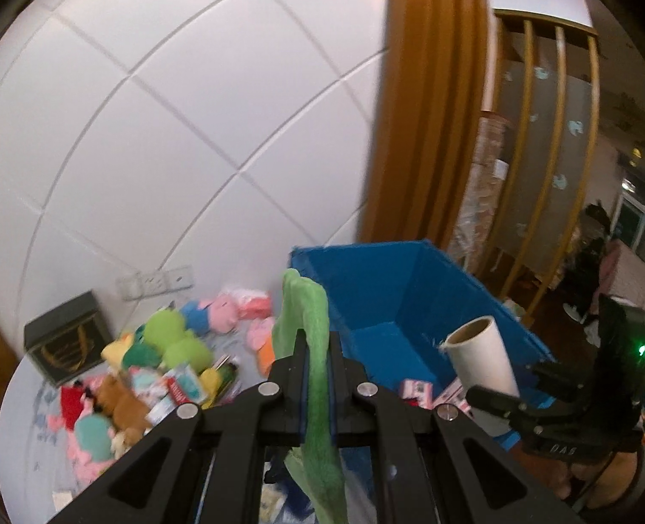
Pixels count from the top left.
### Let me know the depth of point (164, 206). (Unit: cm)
61.1

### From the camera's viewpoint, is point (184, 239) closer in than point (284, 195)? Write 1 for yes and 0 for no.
1

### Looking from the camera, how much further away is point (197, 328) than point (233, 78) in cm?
15.1

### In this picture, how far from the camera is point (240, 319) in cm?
79.5

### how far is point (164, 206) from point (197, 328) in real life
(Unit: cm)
36.0

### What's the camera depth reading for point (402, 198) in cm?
89.2

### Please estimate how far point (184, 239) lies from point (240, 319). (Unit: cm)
30.7

